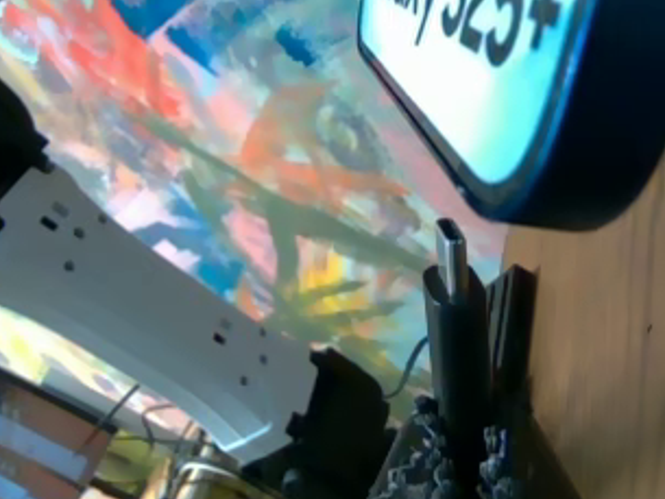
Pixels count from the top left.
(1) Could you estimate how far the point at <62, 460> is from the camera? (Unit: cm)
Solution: 199.6 centimeters
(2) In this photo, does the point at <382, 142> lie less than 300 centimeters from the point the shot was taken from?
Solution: yes
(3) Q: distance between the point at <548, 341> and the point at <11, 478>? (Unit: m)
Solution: 2.212 meters
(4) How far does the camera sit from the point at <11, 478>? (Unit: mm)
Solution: 2340 millimeters
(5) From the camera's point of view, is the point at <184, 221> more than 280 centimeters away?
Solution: no
